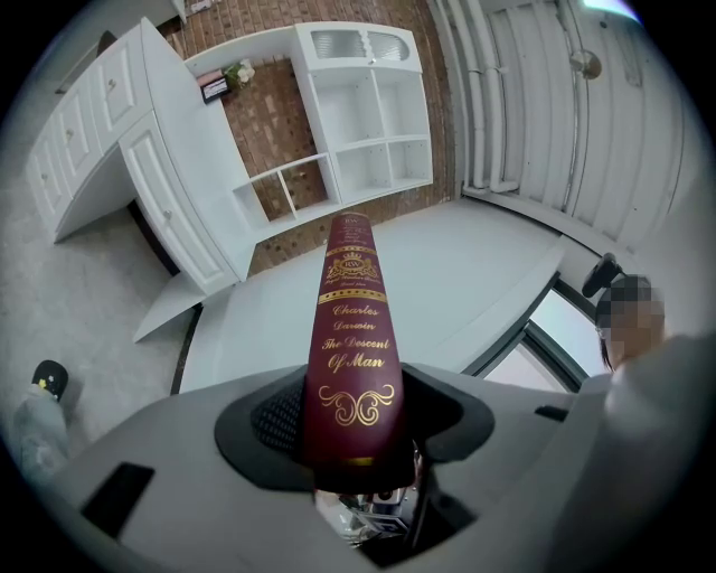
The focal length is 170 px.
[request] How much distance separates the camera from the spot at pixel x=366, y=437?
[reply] 2.5 inches
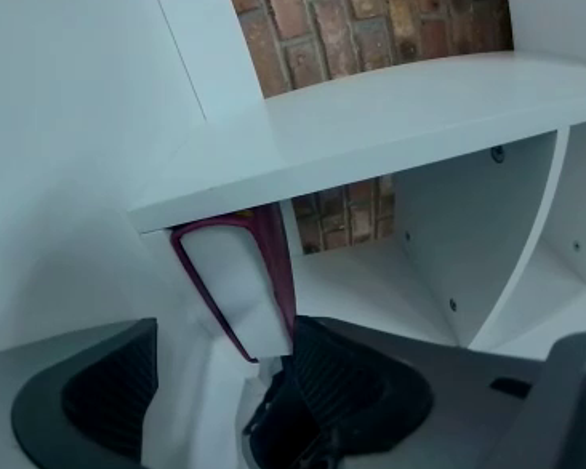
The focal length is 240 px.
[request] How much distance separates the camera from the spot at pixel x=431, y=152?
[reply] 3.9 inches
